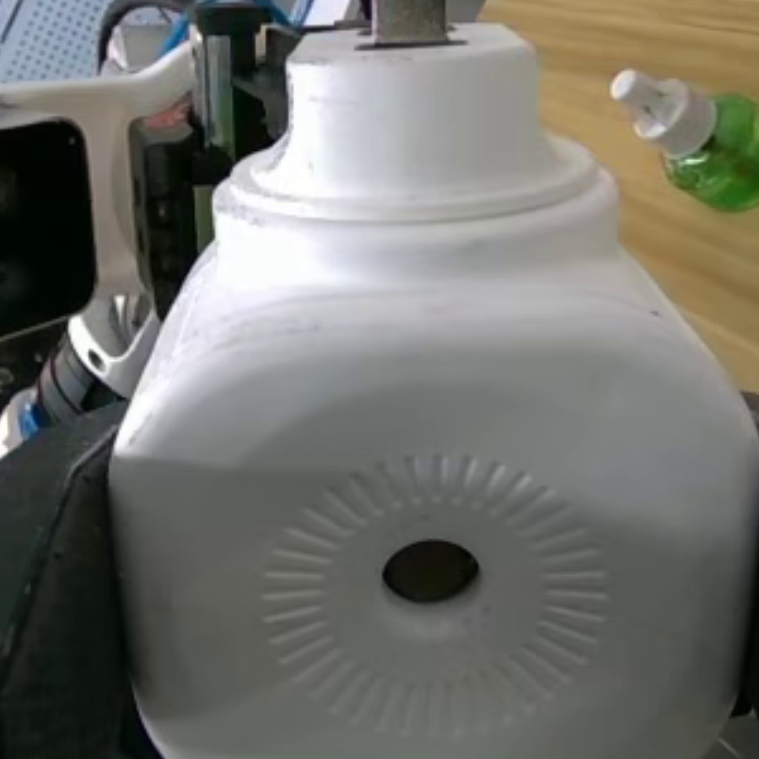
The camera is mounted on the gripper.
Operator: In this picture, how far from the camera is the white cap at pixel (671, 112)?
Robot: 0.389 meters.
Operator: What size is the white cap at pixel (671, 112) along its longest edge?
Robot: 0.046 meters.
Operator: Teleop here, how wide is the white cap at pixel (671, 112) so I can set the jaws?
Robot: 0.025 meters.
